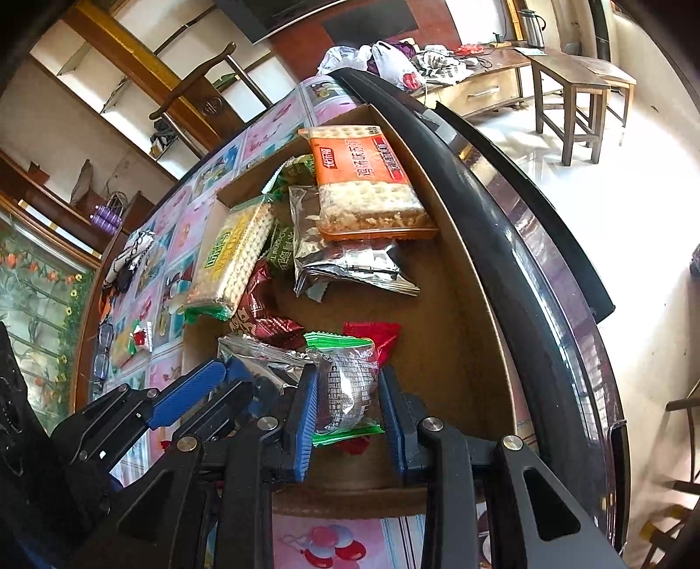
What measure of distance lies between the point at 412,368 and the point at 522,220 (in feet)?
0.420

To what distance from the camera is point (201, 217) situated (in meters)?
0.371

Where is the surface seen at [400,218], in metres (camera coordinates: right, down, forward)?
(0.030, -0.046, 0.138)

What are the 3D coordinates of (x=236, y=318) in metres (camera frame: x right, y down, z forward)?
(-0.071, 0.011, 0.166)

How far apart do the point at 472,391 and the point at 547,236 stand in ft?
0.396

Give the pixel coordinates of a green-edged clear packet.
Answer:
(350, 385)

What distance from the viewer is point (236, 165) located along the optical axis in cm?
39.4

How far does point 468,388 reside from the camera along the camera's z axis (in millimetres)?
116

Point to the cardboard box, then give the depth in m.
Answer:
(473, 333), 0.118 m

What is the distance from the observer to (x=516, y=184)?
20.7 centimetres

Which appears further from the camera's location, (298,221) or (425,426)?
(298,221)

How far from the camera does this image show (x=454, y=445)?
6.6 centimetres

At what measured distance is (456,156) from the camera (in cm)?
18.9

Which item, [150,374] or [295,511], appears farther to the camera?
[150,374]

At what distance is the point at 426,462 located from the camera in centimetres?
6.6

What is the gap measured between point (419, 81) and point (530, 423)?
1.402m

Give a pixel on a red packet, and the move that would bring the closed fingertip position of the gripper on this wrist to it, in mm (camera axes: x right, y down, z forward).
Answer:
(376, 335), offset (15, -19, 10)

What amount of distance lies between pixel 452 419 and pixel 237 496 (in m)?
0.102

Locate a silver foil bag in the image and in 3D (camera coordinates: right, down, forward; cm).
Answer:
(350, 258), at (0.3, -2.3, 14.0)

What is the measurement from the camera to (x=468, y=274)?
109 mm

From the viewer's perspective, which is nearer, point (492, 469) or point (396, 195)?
point (492, 469)
